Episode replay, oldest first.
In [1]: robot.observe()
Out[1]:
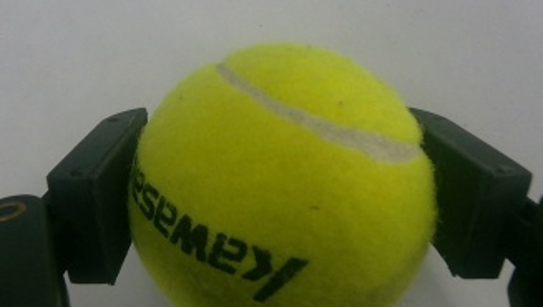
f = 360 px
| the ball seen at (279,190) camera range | 6.5 centimetres |
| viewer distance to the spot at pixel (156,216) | 7.2 centimetres |
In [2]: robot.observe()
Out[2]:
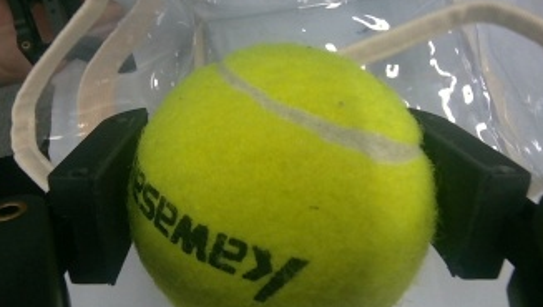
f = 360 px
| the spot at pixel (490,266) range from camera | 8.2 centimetres |
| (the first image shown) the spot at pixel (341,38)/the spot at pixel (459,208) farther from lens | The spot at pixel (341,38) |
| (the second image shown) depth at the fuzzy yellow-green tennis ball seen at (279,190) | 6.7 centimetres |
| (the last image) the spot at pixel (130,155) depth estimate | 8.5 centimetres |
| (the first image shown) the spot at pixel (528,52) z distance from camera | 12.7 centimetres |
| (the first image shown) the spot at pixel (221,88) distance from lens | 7.4 centimetres |
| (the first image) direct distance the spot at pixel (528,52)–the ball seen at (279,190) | 11.3 centimetres |
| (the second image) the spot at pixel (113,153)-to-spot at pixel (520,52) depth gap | 23.3 centimetres |
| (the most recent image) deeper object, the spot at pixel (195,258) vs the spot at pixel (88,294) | The spot at pixel (88,294) |
